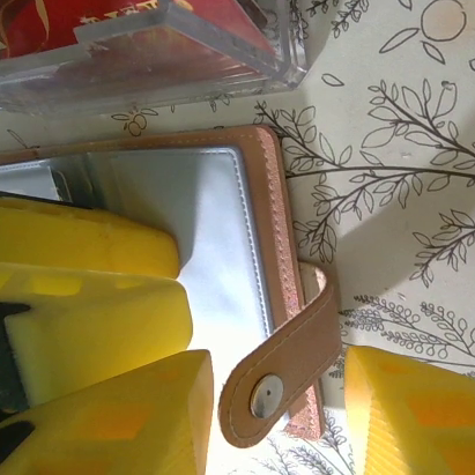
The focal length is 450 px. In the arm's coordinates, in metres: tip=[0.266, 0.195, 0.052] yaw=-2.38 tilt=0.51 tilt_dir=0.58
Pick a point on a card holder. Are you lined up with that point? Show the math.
Card holder: pixel (302, 347)
Where the gripper would land: (299, 342)
Error right in the image: about -0.002 m
Error up in the image: about -0.006 m
Image right, in the arm's axes = (cos(yaw), sin(yaw)) = (cos(-2.38), sin(-2.38)) = (-0.724, -0.690)
Image up, in the arm's axes = (-sin(yaw), cos(yaw)) = (0.690, -0.724)
Move = error right * image right + error up * image up = -0.002 * (-0.724, -0.690) + (-0.006) * (0.690, -0.724) = (-0.003, 0.006) m
Goal = tip + move = (0.266, 0.195) + (-0.003, 0.006) = (0.263, 0.201) m
Distance to move = sqrt((-0.003)^2 + 0.006^2) = 0.007 m
Lined up (within 0.02 m)? 0.007 < 0.02, so yes
